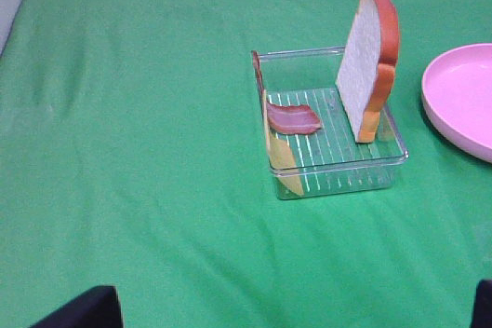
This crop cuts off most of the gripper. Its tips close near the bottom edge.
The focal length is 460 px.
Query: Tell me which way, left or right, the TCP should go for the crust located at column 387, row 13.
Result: right
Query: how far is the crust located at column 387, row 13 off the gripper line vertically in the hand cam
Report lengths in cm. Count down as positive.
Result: -7.7
